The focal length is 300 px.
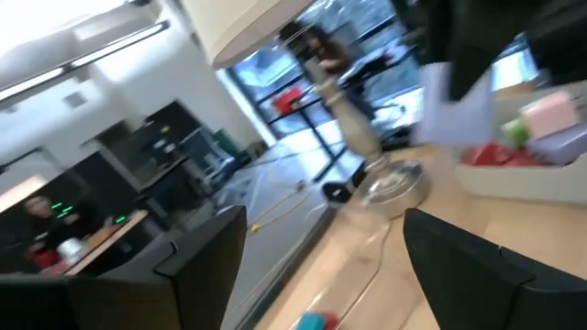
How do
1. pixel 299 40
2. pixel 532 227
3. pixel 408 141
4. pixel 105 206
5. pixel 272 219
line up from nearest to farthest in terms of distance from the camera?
pixel 532 227
pixel 299 40
pixel 408 141
pixel 272 219
pixel 105 206

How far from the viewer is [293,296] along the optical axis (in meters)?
0.49

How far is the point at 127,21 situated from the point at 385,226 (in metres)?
4.59

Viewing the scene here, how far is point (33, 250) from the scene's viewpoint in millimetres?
2926

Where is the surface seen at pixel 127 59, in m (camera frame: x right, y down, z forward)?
(-2.287, -1.472, 3.981)

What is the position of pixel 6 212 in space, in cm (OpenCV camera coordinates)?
(-288.4, 44.2, 293.4)

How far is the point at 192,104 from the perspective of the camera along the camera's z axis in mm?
4535

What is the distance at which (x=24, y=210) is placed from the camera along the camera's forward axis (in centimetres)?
300.8

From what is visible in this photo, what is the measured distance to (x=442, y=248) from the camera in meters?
0.08

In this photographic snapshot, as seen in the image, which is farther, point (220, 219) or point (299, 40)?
point (299, 40)

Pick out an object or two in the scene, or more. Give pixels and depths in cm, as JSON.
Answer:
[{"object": "held block", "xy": [451, 125], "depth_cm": 19.0}, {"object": "grey tray", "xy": [541, 170], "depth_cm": 32.5}]

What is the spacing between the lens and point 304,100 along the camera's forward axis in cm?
264.8

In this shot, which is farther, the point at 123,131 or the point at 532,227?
the point at 123,131

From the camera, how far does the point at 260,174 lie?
14.965ft

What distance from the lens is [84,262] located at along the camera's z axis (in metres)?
2.41

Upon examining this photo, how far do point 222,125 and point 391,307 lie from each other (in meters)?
4.72

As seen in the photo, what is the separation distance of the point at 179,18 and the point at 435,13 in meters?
4.88

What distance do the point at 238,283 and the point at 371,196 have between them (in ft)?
6.87
